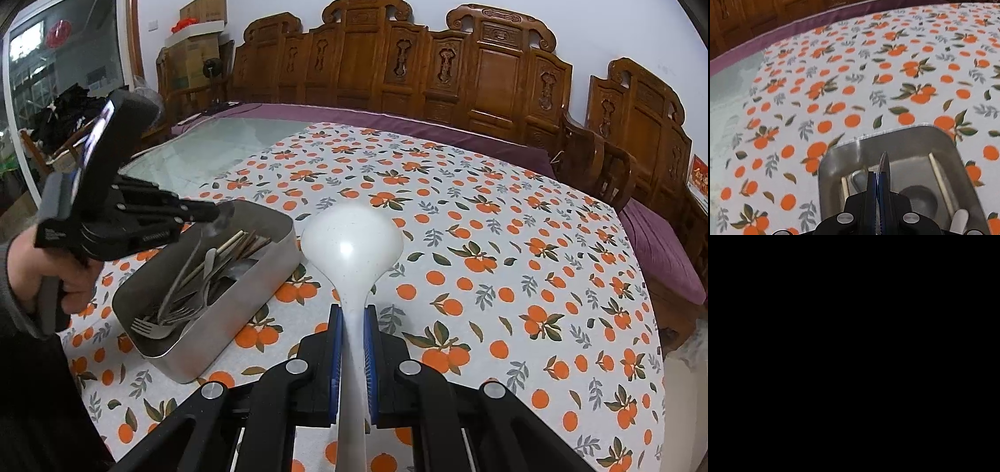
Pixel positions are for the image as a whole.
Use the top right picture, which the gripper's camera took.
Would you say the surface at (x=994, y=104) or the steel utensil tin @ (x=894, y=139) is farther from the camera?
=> surface at (x=994, y=104)
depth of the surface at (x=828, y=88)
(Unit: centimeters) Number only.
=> 34.2
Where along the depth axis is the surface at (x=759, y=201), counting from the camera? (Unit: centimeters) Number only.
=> 22.6
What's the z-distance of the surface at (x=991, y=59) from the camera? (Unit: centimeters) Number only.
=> 30.4
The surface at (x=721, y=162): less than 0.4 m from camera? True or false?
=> True.
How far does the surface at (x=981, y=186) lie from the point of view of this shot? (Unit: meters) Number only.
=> 0.174
